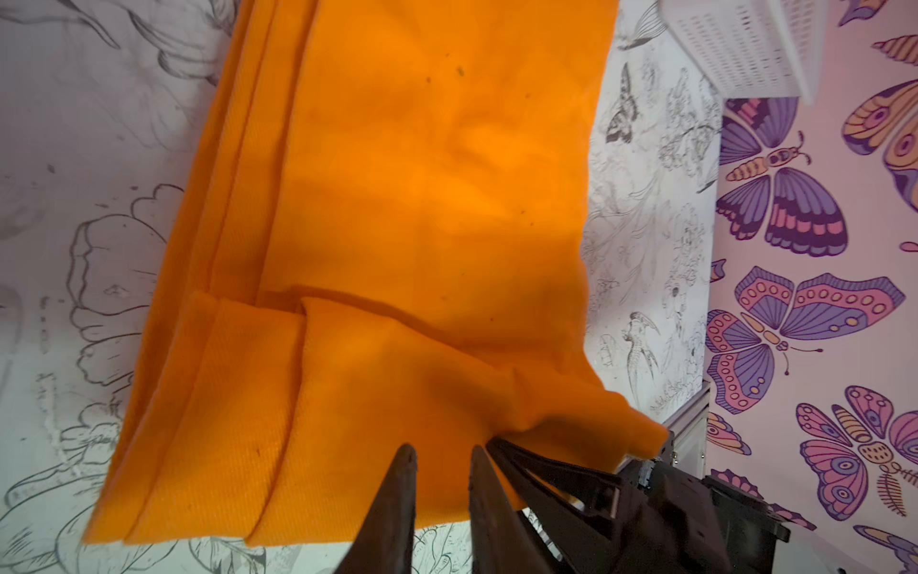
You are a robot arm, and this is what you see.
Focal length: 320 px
Question: What left/right and up/down correction puts the ribbed orange waistband cloth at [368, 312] dead ahead of the jaws, in centimeters?
Answer: Left: 3.7 centimeters / up: 0.5 centimeters.

Question: Estimate how far from the lens the ribbed orange waistband cloth is. Measure in centimeters.
Answer: Roughly 15.7 centimeters.

